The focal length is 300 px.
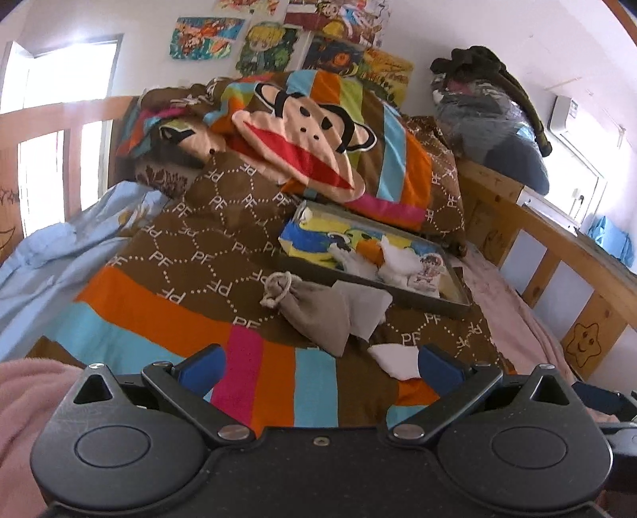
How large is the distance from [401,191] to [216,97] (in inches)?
20.94

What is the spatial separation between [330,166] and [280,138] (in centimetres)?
13.5

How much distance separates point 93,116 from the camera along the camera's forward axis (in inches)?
16.29

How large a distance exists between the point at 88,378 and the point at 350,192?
0.671 metres

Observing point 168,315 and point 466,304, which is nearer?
point 168,315

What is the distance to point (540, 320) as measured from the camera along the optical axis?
57.1 centimetres

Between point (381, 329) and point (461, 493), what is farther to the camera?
point (381, 329)

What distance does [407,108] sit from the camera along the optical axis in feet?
4.213

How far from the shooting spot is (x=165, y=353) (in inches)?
10.64

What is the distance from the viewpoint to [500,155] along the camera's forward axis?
96.6cm

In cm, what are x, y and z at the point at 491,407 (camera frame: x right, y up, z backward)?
(5.4, -4.2, -7.7)

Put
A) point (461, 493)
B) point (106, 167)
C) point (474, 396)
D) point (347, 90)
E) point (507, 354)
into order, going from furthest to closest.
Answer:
1. point (347, 90)
2. point (106, 167)
3. point (507, 354)
4. point (474, 396)
5. point (461, 493)

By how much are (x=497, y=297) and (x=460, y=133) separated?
0.801m

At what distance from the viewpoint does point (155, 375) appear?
81 millimetres

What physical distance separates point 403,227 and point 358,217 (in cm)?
11.8

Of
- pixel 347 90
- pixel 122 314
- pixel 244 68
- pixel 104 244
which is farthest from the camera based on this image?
pixel 244 68

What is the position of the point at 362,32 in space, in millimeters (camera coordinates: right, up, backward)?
(194, 1183, -1084)

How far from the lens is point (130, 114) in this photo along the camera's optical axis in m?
0.544

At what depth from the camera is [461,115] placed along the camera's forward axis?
1.044 meters

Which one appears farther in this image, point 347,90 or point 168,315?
point 347,90

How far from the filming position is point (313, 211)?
0.691 metres

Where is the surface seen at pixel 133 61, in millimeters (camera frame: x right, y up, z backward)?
(-1002, 1134, -1026)

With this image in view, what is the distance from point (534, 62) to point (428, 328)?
6.240 ft
